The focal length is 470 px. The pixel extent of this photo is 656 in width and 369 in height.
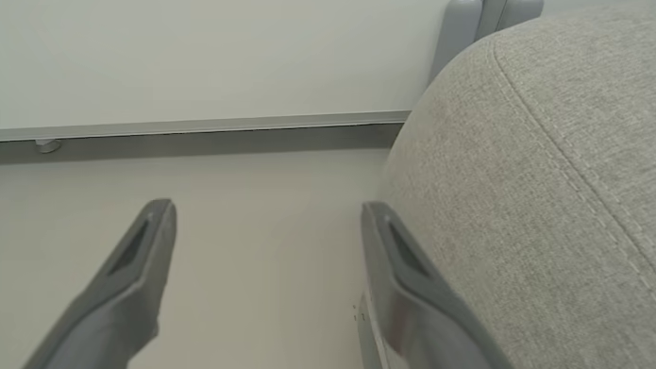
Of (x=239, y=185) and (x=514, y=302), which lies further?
(x=239, y=185)

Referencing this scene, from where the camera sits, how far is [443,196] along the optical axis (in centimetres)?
24.3

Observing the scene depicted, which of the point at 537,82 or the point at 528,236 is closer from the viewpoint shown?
the point at 528,236

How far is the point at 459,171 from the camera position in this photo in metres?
0.238

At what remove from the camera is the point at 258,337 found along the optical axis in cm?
44.5

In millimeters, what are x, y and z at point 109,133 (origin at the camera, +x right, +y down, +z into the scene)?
(-276, -65, 554)

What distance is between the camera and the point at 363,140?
65.4 centimetres

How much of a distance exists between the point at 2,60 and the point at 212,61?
0.234 meters

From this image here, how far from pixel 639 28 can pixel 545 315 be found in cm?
14.9

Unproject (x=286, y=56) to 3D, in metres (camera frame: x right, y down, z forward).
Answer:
(-0.046, -0.144, 0.517)

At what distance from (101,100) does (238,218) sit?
216 mm

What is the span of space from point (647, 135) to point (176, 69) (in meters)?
0.441

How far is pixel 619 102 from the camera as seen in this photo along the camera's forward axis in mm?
204

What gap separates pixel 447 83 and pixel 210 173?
38.5cm

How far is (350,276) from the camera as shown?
1.648 feet

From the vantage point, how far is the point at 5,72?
46.6cm

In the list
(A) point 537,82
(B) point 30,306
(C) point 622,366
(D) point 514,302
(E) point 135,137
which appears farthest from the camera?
(E) point 135,137

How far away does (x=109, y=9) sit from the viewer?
44.3cm

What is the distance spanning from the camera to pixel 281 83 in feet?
1.770

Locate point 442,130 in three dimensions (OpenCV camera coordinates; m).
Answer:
(0.060, -0.029, 0.261)

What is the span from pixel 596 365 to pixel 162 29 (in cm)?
45.9

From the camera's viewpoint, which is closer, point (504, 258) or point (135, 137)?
point (504, 258)

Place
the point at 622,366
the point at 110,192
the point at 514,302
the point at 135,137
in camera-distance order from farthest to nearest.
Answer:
the point at 135,137 > the point at 110,192 > the point at 514,302 > the point at 622,366
